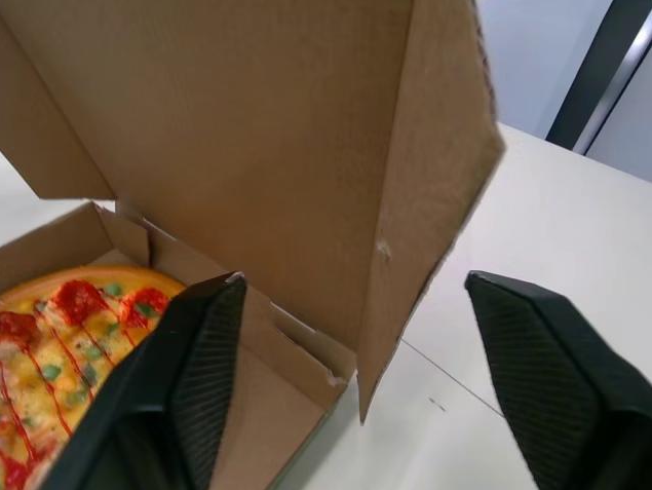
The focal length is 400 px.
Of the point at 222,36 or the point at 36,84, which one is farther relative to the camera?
the point at 36,84

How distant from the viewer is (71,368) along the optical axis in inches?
9.07

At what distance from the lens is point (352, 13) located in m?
0.086

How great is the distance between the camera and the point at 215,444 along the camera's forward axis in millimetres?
75

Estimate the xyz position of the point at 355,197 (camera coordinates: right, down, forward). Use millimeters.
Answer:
(9, -15, 130)

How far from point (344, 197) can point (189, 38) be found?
6.8cm

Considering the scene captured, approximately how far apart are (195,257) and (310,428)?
13.1cm

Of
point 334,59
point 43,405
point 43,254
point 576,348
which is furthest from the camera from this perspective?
point 43,254

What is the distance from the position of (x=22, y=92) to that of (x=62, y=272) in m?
0.117

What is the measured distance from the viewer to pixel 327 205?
14.1cm

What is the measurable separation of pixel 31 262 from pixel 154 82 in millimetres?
198

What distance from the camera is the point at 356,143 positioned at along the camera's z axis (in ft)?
0.371

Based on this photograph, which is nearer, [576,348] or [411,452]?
[576,348]

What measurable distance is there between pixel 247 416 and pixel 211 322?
0.601ft

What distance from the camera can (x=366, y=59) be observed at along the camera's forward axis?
0.302 ft

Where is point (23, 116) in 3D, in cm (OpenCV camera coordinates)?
(-17.8, -7.5, 23.4)

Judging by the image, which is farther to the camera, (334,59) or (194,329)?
(334,59)

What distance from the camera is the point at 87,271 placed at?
0.908ft

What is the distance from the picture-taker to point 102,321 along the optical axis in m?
0.252

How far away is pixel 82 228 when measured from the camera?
0.962ft

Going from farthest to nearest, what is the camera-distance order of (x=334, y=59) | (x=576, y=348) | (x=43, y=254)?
(x=43, y=254) → (x=334, y=59) → (x=576, y=348)

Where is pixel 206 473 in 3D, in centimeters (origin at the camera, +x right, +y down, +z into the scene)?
(-2.1, 4.1, 7.1)

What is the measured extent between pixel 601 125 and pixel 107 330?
82.0 centimetres
